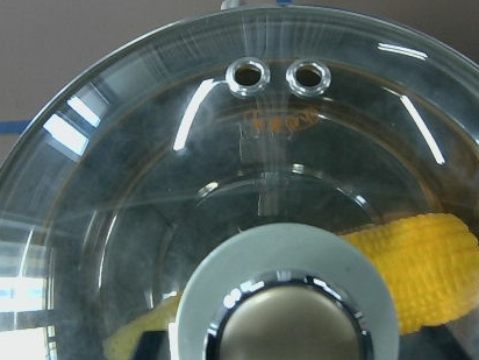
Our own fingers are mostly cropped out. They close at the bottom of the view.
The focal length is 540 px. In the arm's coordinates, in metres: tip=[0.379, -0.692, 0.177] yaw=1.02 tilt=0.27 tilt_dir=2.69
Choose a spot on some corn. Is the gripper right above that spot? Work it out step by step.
Corn: pixel (428, 259)
Where the gripper would land: (292, 350)
Offset right in the image ≈ 0.064 m
Offset up in the image ≈ 0.023 m
Image right, in the arm's axes = (cos(yaw), sin(yaw)) = (cos(1.02), sin(1.02)) = (0.523, 0.852)
Image up, in the arm's axes = (-sin(yaw), cos(yaw)) = (-0.852, 0.523)
Move = offset right · image right + offset up · image up = 0.064 · (0.523, 0.852) + 0.023 · (-0.852, 0.523) = (0.014, 0.067) m
Target = tip + move = (0.379, -0.692) + (0.014, 0.067) = (0.393, -0.625) m
Length of the move = √(0.014² + 0.067²) = 0.068 m
Lined up (within 0.02 m)? 0.068 ≥ 0.02, so no
